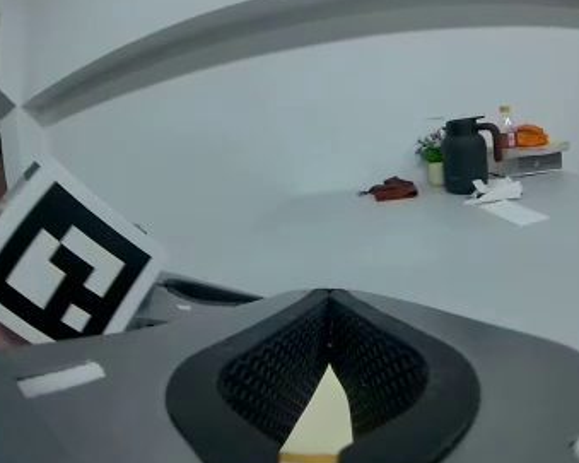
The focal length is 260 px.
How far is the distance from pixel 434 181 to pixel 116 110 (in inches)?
56.13

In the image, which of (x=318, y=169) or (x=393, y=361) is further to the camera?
(x=318, y=169)

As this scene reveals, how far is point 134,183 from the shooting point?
1180mm

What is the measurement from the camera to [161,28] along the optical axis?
0.73 meters

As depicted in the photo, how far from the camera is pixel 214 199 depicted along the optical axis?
3.543ft

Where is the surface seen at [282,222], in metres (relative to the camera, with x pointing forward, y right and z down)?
(0.700, -0.019, -0.022)

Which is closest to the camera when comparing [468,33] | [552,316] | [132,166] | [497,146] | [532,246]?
[552,316]

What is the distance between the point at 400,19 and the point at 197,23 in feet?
2.48

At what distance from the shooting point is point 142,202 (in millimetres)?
1202

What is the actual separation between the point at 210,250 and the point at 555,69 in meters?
1.46

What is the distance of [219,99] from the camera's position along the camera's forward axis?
917 millimetres

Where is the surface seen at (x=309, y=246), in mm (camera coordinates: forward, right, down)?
(529, 40, 31)

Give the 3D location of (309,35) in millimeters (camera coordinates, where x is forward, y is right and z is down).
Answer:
(741, 53, -692)

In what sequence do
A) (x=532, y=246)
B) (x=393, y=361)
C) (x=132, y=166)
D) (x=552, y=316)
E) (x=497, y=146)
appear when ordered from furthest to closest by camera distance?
(x=132, y=166) → (x=497, y=146) → (x=532, y=246) → (x=552, y=316) → (x=393, y=361)

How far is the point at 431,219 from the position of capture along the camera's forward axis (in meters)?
0.52

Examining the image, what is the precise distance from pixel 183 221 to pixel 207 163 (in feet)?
1.00

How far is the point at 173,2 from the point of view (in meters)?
0.69

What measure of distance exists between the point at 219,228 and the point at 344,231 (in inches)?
27.60

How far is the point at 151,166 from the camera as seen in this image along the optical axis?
3.659 feet

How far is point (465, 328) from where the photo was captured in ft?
0.26

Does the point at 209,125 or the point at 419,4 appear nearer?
the point at 419,4

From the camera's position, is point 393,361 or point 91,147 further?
point 91,147

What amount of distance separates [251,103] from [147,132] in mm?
532
